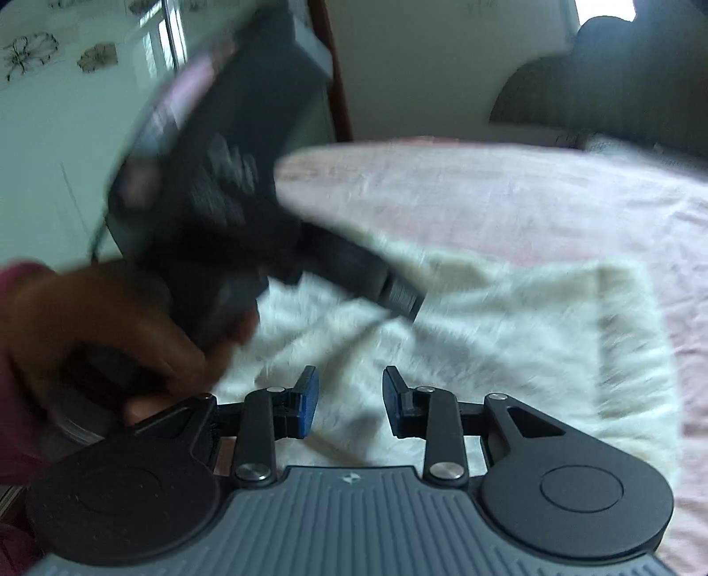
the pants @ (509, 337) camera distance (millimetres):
193
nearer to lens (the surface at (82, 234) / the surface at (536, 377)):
surface at (536, 377)
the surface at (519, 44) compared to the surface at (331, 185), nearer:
surface at (331, 185)
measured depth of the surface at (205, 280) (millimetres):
119
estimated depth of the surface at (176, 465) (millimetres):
53
